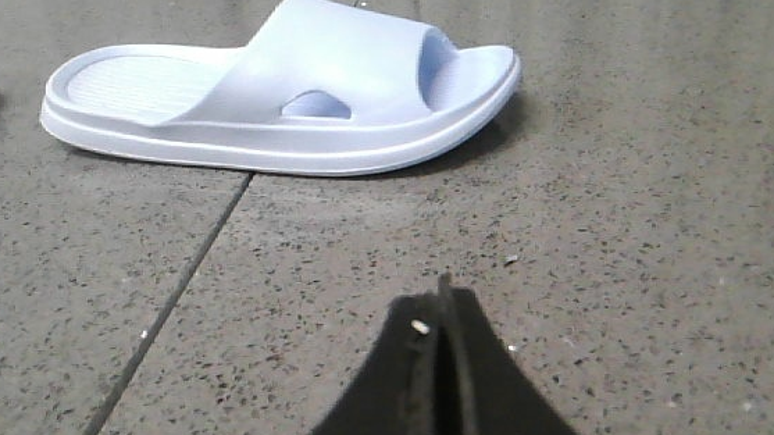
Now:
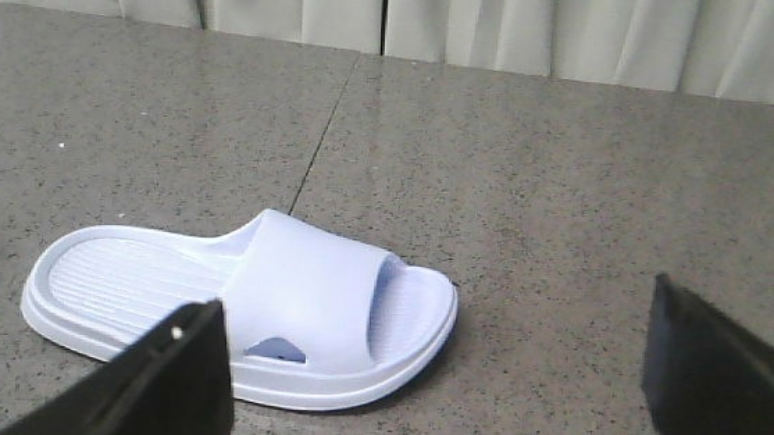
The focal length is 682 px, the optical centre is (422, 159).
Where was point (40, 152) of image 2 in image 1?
[67, 36]
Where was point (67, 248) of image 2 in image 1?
[86, 64]
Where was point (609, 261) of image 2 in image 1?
[693, 49]
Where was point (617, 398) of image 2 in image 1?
[727, 139]
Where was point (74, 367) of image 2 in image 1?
[99, 168]
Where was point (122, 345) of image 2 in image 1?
[145, 129]
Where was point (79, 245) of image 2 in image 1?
[99, 63]
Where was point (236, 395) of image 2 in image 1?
[275, 167]
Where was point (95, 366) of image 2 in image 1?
[121, 165]
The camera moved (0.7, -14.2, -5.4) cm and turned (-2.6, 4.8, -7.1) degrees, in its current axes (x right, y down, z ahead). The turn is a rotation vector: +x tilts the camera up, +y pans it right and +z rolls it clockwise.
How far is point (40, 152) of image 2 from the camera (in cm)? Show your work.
Match in image 1: (67, 36)
Lens distortion: small
With the camera's turn undone = (67, 36) rotated by (2.6, -4.8, 7.1) degrees = (8, -52)
Parallax in y = -52 - 152 = -204 px
Pixels from centre = -52 - 159 = -211 px
Depth = (focal length * move down - pixels from centre * move ahead) / parallax = (682 * (-14.2) - (-211) * (-5.4)) / (-204) = (-9684.4 - 1139.4) / (-204) = -10823.8 / (-204) = 53.1 cm
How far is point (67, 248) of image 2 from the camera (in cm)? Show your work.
Match in image 1: (86, 64)
Lens distortion: small
With the camera's turn undone = (86, 64) rotated by (2.6, -4.8, 7.1) degrees = (26, -20)
Parallax in y = -20 - 248 = -268 px
Pixels from centre = -20 - 159 = -179 px
Depth = (focal length * move down - pixels from centre * move ahead) / parallax = (682 * (-14.2) - (-179) * (-5.4)) / (-268) = (-9684.4 - 966.6) / (-268) = -10651 / (-268) = 39.7 cm
